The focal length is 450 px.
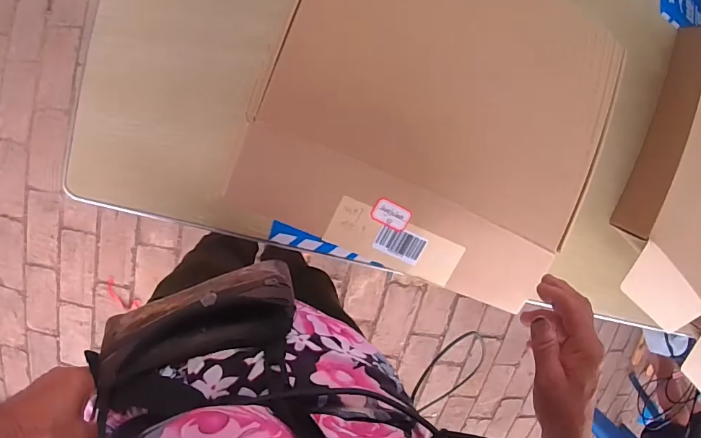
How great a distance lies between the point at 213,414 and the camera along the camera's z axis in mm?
220

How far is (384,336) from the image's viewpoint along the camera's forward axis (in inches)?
55.57

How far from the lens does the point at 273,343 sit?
0.331 meters

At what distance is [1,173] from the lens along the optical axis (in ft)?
3.466

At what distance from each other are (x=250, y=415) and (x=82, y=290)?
122.0cm

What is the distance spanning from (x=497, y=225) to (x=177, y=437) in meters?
0.358

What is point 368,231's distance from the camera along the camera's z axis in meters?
0.428

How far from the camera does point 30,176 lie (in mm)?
1075

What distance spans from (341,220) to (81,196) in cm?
29.2

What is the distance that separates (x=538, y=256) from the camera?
18.47 inches

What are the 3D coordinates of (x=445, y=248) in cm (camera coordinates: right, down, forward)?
(9.7, 2.9, 44.5)

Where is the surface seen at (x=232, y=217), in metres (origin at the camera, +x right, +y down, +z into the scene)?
(-0.121, -0.001, 0.446)

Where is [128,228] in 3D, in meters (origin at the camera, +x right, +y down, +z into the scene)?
(-0.631, 0.027, 1.163)

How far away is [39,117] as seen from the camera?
104.4 cm

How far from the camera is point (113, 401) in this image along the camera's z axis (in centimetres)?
30.5
